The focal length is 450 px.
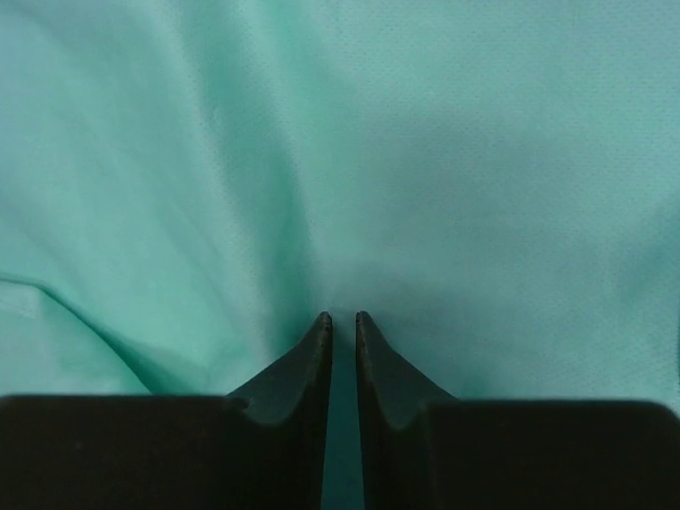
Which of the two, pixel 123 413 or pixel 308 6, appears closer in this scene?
pixel 123 413

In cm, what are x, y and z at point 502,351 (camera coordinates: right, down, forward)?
(5.0, 3.0, 13.6)

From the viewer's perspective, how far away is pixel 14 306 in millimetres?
199

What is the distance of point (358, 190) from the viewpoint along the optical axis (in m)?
0.140

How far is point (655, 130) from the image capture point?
113mm

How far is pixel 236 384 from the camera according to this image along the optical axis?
0.170m

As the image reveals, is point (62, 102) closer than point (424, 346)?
No

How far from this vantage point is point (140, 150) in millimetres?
164

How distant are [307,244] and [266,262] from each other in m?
0.016

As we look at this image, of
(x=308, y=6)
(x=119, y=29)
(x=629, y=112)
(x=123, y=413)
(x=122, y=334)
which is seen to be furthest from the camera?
(x=122, y=334)

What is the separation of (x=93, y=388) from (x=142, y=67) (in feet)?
0.435

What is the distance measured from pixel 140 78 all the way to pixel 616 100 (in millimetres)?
150

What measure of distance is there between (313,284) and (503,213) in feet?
0.215

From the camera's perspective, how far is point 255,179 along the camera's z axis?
149 millimetres

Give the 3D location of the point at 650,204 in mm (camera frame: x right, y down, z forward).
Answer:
(83, -13, 116)

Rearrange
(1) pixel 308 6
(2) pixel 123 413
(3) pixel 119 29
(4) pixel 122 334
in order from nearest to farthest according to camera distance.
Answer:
(2) pixel 123 413, (1) pixel 308 6, (3) pixel 119 29, (4) pixel 122 334

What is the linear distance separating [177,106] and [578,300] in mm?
142

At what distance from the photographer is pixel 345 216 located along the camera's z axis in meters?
0.143

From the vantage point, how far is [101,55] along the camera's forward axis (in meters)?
0.162

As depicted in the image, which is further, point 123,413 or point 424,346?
point 424,346

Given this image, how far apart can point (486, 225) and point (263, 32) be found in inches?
3.61

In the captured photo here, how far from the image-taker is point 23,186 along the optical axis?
18.8 centimetres

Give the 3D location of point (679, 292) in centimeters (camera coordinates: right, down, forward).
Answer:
(9.2, 1.0, 11.7)
